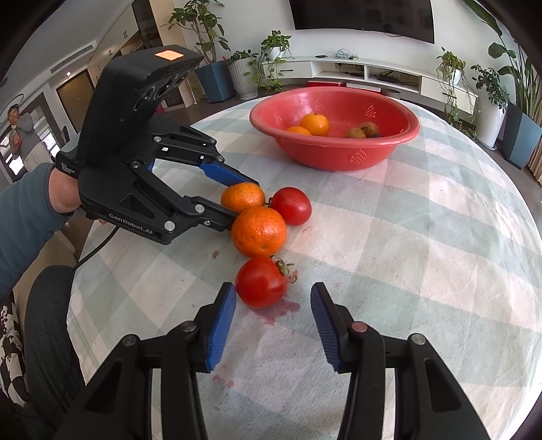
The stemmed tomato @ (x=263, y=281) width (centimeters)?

3.1 centimeters

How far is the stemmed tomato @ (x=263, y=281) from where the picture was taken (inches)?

4.7 inches

